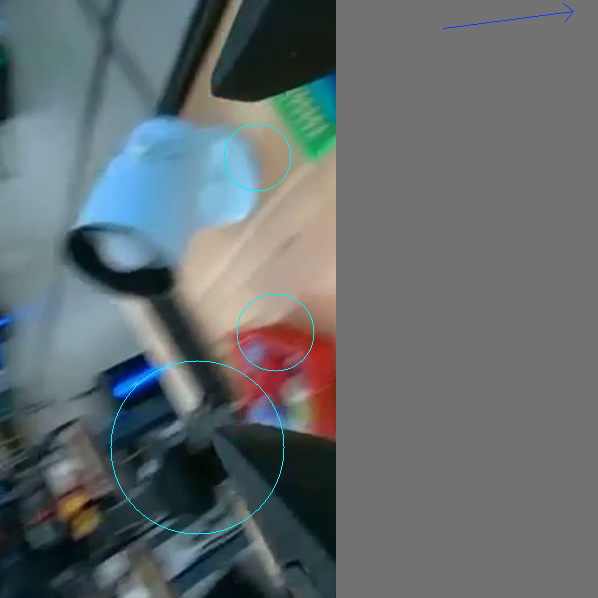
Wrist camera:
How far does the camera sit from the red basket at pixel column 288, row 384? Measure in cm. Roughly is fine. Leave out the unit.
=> 52
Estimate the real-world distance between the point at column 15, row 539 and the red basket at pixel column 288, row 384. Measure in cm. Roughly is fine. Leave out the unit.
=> 32
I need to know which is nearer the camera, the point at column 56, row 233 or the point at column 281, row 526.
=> point at column 281, row 526
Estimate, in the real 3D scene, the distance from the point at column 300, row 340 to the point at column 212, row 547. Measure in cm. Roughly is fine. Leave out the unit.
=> 154
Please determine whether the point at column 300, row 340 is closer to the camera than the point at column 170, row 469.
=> Yes.
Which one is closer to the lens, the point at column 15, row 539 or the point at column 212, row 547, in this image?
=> point at column 15, row 539
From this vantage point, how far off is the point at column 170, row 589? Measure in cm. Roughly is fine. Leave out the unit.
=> 176
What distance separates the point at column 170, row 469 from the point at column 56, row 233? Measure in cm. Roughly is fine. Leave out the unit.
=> 337
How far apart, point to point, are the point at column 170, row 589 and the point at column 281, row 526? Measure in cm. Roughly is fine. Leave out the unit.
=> 194
